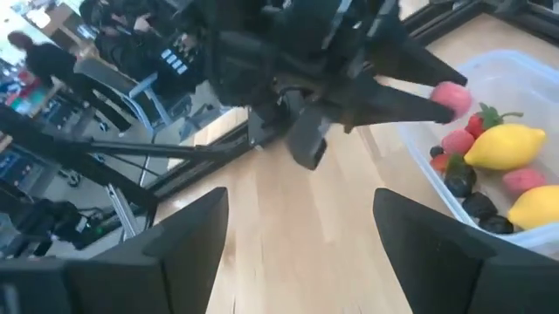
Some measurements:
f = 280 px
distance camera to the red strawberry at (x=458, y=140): 29.8 centimeters
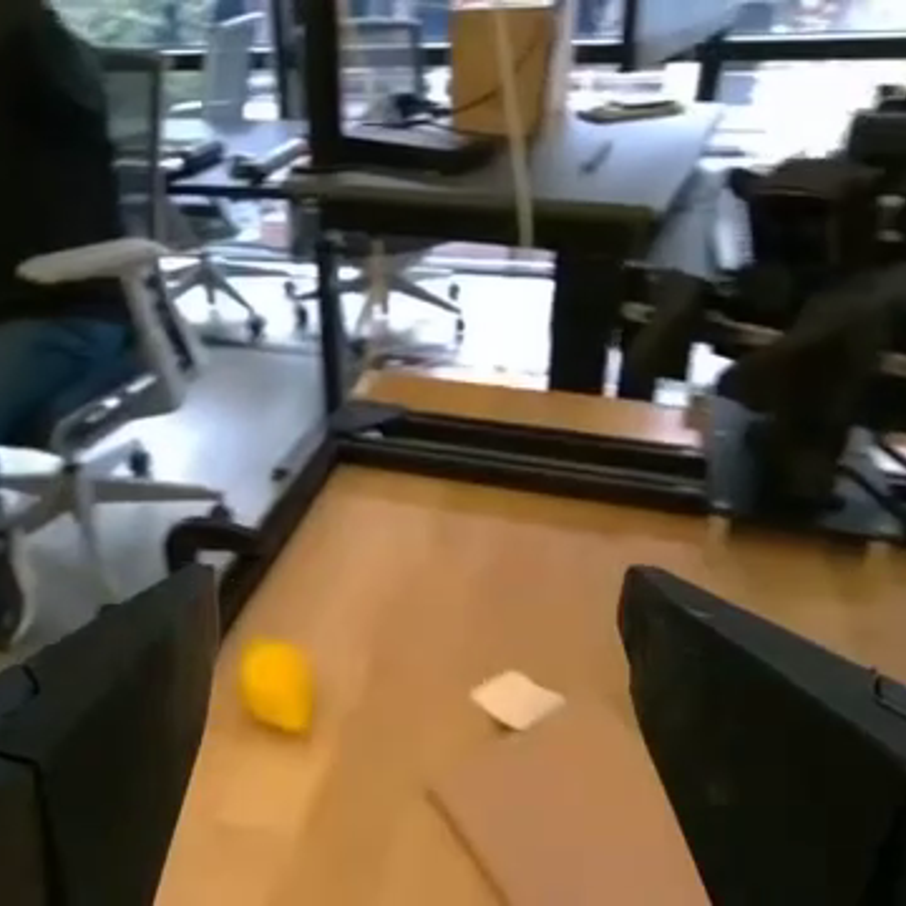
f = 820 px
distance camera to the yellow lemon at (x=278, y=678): 47.4 centimeters
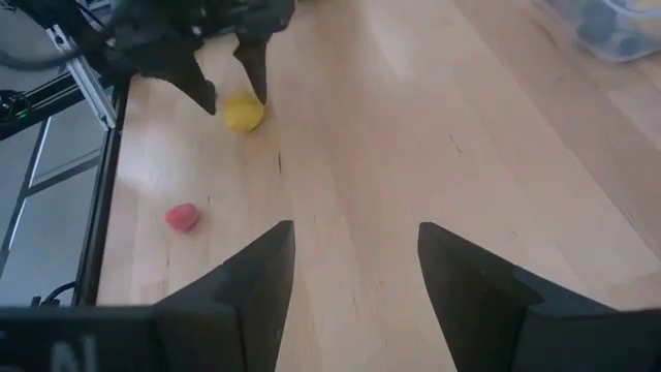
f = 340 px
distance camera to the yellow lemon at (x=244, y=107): 37.1 centimeters
